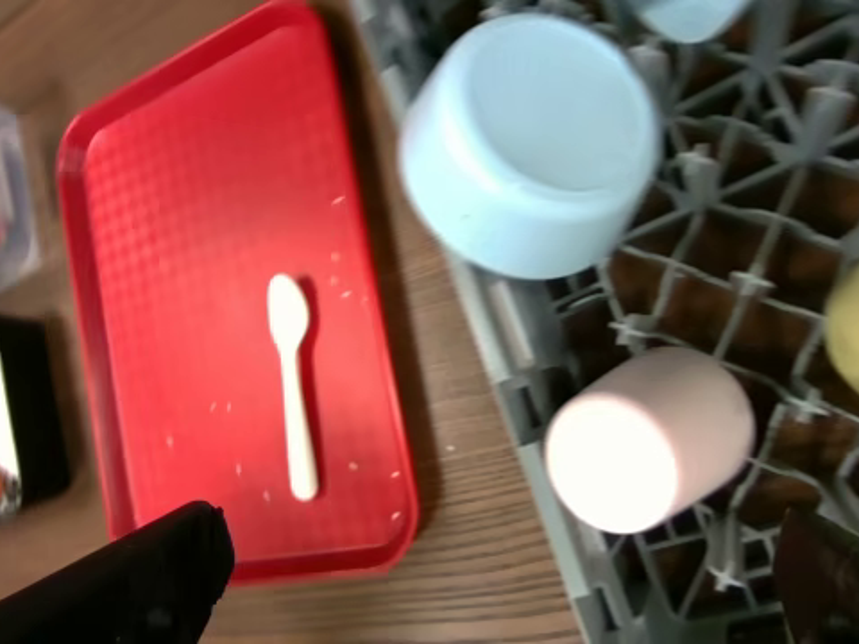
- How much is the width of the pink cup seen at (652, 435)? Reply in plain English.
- It measures about 60 mm.
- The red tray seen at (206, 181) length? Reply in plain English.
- 405 mm end to end.
